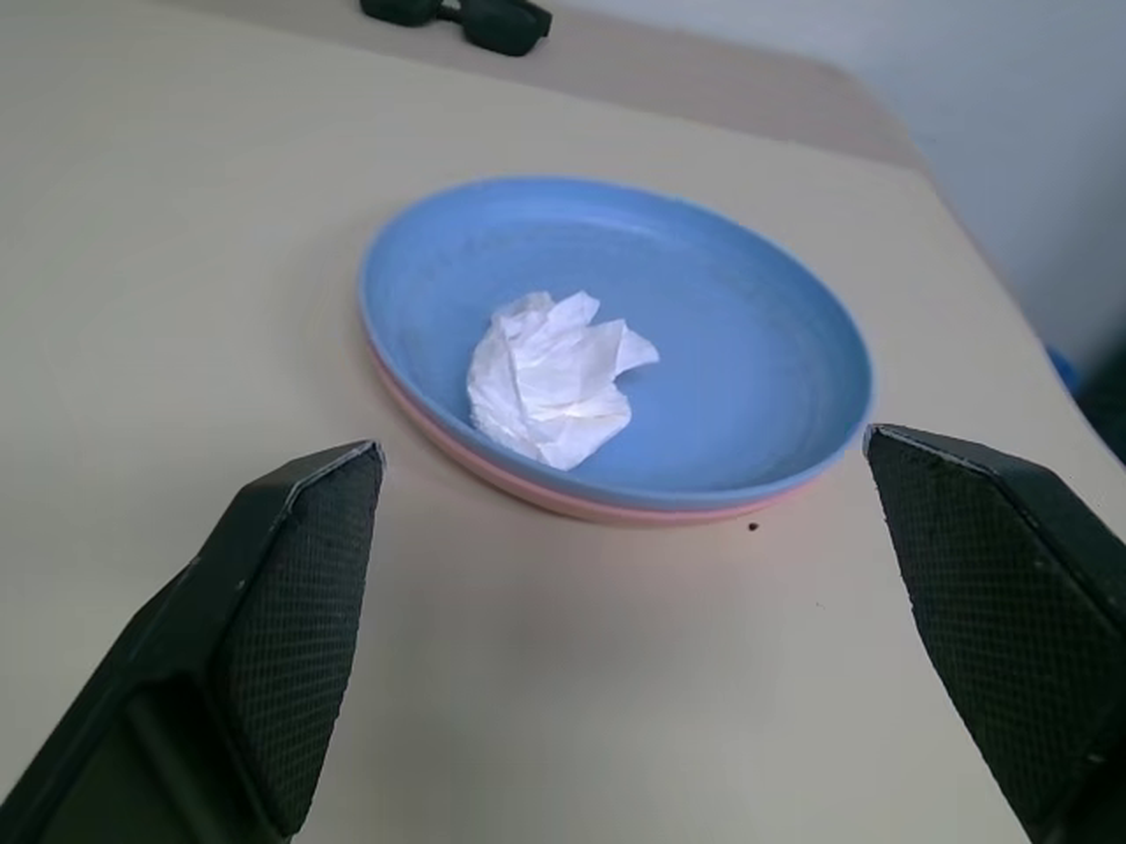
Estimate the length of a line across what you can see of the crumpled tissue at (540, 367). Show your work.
Physical span ~ 6.0 cm
Opposite edges: (483, 336), (630, 416)
Span in pixels = sqrt((630 - 483)**2 + (416 - 336)**2) = 167 px
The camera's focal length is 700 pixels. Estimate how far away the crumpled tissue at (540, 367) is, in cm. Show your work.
Distance from the camera = focal length * physical span / span in pixels = 700 * 6.0 / 167 = 25.1 cm
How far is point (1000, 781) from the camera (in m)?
0.072
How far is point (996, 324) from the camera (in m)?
0.394
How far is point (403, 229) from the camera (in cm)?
27.5
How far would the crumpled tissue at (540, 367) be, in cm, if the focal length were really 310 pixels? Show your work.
Distance from the camera = focal length * physical span / span in pixels = 310 * 6.0 / 167 = 11.1 cm
